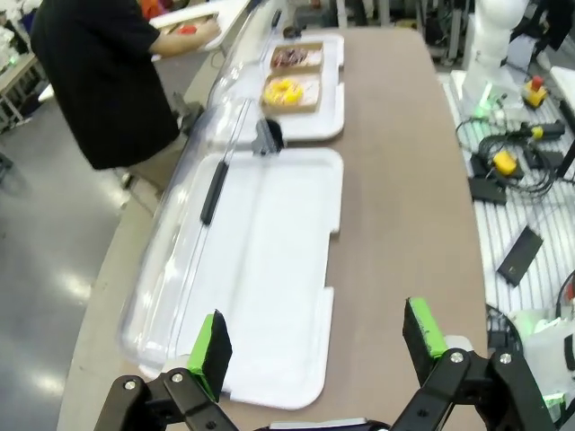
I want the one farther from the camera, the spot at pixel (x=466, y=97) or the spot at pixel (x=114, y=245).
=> the spot at pixel (x=114, y=245)
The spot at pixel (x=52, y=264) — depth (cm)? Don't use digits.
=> one hundred eighty-seven centimetres
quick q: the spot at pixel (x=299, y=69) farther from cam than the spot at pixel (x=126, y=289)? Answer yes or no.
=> no
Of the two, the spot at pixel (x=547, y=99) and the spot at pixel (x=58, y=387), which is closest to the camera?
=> the spot at pixel (x=547, y=99)
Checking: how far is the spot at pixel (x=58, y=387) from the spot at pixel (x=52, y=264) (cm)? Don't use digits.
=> ninety centimetres
